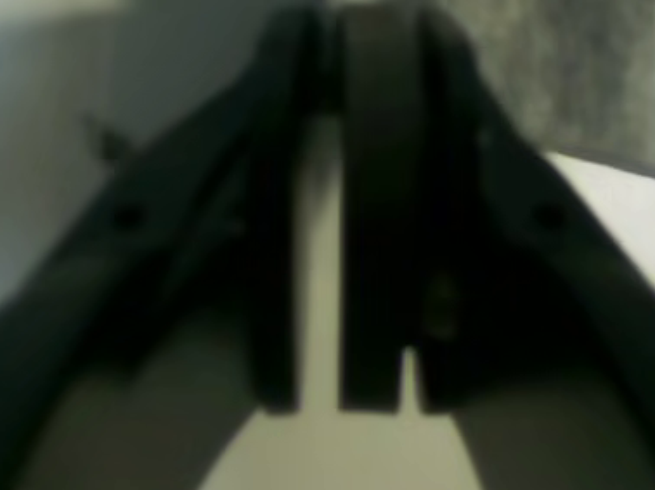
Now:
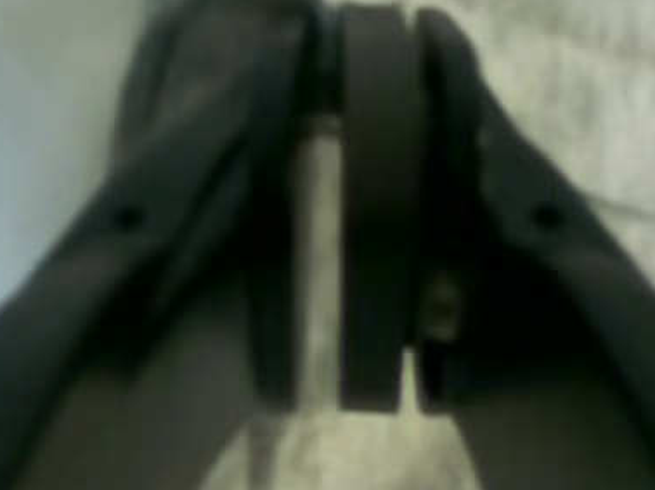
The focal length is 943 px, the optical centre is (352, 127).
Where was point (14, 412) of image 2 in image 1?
on the gripper
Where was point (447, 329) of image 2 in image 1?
on the gripper
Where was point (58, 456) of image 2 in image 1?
on the gripper
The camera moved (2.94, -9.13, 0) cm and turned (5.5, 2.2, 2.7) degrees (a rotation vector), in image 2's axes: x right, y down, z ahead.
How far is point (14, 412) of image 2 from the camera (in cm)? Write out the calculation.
Match in image 1: it moves with the camera, so can't triangulate
Estimated depth: about 6.3 cm
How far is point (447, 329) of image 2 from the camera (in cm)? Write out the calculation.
Match in image 1: it moves with the camera, so can't triangulate
Estimated depth: about 9.5 cm
